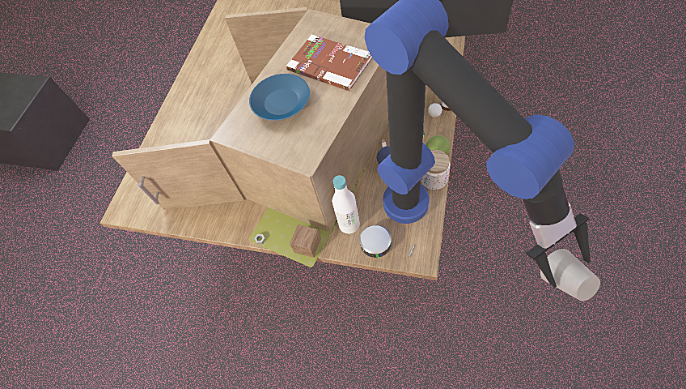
Prompt: For this image, determine the depth of the point at [375, 44].
Response: 758mm

Prompt: What depth would a depth sensor at the camera report for the plate seen at [279, 96]?
Response: 1148mm

Prompt: Camera-to-book seen at [330, 61] range?
Response: 1176mm

Prompt: What depth would a depth sensor at the camera report for the bottle seen at [345, 207]?
Response: 1128mm

Prompt: Tell me the distance between the camera and the cup seen at [572, 275].
Response: 889mm

